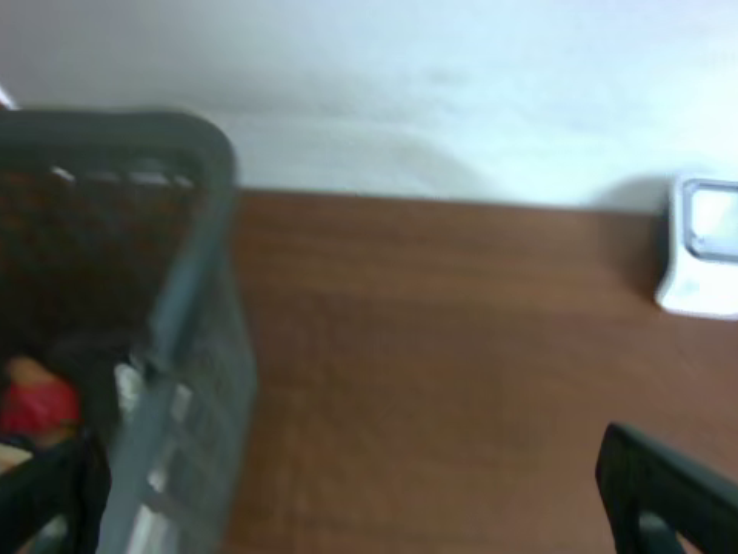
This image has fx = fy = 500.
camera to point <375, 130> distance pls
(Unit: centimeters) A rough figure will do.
57 centimetres

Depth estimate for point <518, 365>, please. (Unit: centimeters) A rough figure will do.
51 centimetres

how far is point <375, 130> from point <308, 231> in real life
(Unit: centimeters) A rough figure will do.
15 centimetres

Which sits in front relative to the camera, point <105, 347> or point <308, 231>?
point <105, 347>

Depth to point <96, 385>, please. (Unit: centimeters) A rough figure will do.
48 centimetres

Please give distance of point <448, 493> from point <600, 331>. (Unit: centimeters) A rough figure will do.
24 centimetres

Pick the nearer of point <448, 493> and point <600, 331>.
point <448, 493>

